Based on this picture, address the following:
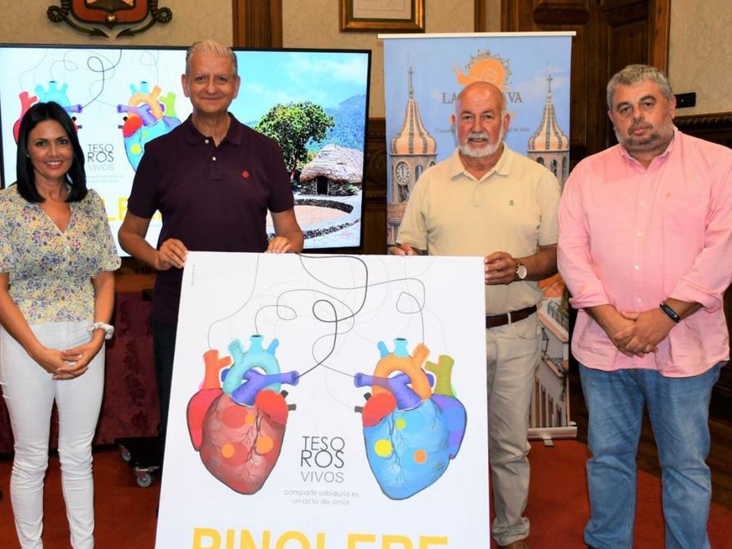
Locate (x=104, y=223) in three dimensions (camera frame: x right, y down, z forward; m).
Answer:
(-0.83, -0.16, 2.70)

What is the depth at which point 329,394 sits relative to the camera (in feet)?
7.22

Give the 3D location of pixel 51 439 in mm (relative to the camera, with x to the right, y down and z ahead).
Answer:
(-1507, 792, 4071)

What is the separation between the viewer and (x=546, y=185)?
109 inches

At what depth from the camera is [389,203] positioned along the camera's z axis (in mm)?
4109

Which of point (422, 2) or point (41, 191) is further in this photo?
point (422, 2)

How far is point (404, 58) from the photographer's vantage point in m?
4.09

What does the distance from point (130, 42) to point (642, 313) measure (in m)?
3.81

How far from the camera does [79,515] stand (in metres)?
2.66

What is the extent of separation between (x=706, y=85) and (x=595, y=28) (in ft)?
3.94

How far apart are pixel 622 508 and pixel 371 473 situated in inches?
38.7

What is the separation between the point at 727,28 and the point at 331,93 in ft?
7.25

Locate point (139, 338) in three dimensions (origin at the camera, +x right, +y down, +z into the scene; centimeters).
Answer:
(-112, 32, 423)

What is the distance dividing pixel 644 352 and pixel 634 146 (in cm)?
58

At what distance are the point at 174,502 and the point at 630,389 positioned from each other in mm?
1382

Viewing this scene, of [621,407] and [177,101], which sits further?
[177,101]

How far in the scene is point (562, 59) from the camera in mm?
4161

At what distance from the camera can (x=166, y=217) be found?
2761 mm

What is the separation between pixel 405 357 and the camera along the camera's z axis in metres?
2.24

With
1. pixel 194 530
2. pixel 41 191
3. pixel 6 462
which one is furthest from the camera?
pixel 6 462

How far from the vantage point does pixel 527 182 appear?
2.74 metres

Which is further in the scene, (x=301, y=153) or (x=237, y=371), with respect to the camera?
(x=301, y=153)

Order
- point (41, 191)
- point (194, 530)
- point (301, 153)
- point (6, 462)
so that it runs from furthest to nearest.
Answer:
1. point (301, 153)
2. point (6, 462)
3. point (41, 191)
4. point (194, 530)
